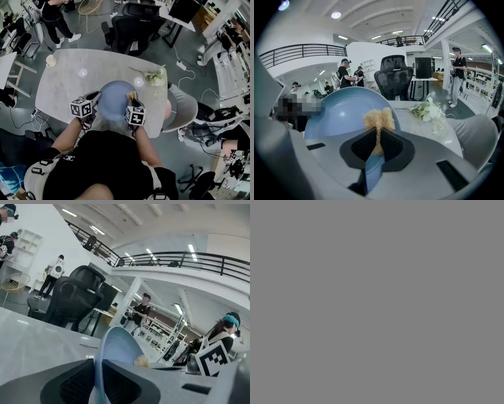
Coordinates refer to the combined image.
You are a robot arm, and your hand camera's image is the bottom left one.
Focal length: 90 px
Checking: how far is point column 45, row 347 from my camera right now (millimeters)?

242 mm

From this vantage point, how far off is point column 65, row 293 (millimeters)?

579 mm

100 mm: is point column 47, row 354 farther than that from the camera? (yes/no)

Yes

